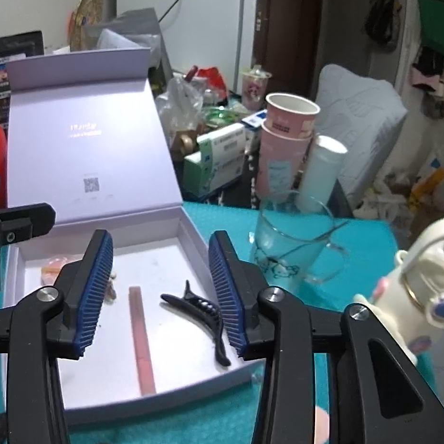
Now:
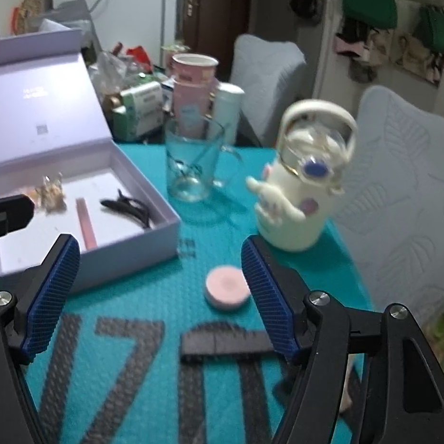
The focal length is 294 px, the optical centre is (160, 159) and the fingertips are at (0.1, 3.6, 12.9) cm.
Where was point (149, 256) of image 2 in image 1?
[218, 388]
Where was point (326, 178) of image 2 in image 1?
out of view
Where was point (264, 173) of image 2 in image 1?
[377, 289]
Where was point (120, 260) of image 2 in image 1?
[181, 397]
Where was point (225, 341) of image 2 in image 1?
out of view
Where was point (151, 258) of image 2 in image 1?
[219, 389]
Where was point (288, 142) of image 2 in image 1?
[420, 264]
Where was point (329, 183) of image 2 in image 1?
out of view
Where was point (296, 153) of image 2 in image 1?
[429, 282]
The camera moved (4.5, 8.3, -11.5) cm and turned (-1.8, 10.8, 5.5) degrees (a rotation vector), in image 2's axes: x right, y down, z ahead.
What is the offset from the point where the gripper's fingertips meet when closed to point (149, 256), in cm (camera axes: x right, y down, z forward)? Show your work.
Match in image 1: (218, 388)
Lens distortion: too large to triangulate
Depth by eye ≈ 33.1 cm
Right of the camera ≈ -1.3 cm
Down from the camera ≈ 11.2 cm
From the fingertips = (right, down, depth) - fingertips = (-1.3, 11.2, 33.1) - (0.1, 3.6, 12.9) = (-1.4, 7.6, 20.2) cm
Would the fingertips close on that exact spot? no
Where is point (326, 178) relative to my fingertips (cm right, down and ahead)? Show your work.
Match in image 1: out of view, so can't triangulate
Depth by eye ≈ 27.9 cm
Right of the camera ≈ 17.7 cm
Down from the camera ≈ 2.0 cm
From the fingertips = (right, down, depth) - fingertips = (17.7, 2.0, 27.9) - (0.1, 3.6, 12.9) = (17.6, -1.6, 15.0) cm
Would the fingertips close on that exact spot? no
